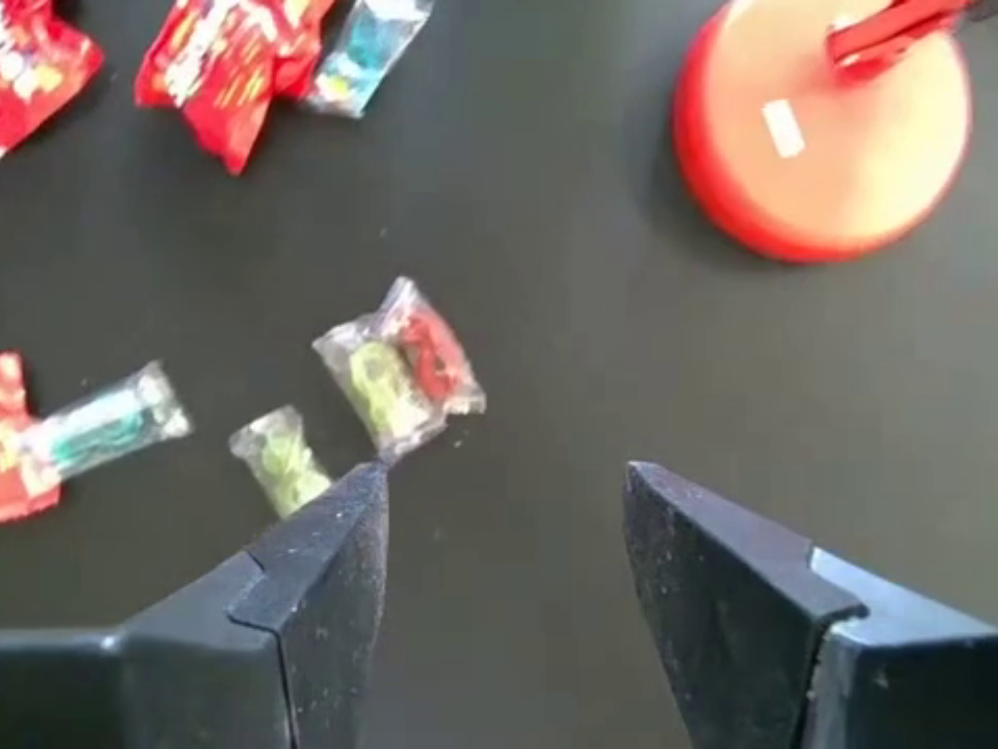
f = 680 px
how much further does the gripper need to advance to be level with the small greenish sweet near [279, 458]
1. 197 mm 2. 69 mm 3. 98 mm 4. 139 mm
1.
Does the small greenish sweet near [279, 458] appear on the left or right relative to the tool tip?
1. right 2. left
2.
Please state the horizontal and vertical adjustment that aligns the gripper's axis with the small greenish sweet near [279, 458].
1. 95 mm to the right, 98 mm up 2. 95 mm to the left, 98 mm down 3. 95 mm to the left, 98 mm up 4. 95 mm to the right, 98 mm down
2.
